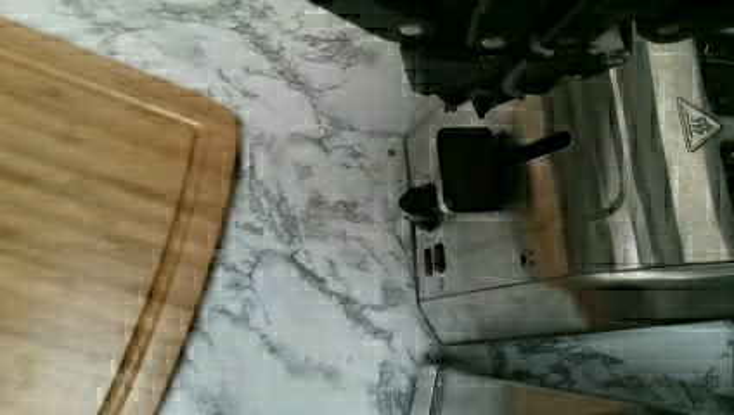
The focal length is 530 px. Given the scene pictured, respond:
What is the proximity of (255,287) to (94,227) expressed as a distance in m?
0.095

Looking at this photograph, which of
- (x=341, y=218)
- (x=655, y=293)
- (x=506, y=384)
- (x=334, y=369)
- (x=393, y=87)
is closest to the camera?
(x=655, y=293)

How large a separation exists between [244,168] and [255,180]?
0.010 meters

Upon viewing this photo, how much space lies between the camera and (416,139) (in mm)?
334

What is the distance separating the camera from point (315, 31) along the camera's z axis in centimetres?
38.1

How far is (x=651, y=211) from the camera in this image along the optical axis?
7.80 inches

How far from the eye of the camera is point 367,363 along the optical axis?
1.100 feet

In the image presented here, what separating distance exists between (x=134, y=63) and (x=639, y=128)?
29.4 cm

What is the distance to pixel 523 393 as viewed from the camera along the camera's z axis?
0.747 ft

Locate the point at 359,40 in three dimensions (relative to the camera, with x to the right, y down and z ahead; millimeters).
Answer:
(-12, -118, 389)

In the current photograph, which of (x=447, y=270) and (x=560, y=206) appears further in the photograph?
(x=447, y=270)

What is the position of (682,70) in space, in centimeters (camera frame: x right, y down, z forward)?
(11.9, -5.1, 20.8)

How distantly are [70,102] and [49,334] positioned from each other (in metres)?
0.129

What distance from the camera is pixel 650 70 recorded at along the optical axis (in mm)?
206

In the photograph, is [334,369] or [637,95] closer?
[637,95]

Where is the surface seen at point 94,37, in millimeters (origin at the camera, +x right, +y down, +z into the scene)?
(-176, -104, 336)

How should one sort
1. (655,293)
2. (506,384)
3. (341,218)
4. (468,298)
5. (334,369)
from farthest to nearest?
(341,218), (334,369), (468,298), (506,384), (655,293)

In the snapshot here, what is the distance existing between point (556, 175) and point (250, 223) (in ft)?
0.642

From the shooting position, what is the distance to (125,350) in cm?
28.3

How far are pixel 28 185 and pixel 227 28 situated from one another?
15.8 cm

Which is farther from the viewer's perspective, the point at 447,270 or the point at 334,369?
the point at 334,369

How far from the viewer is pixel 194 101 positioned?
1.066ft

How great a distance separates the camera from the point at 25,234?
0.929ft
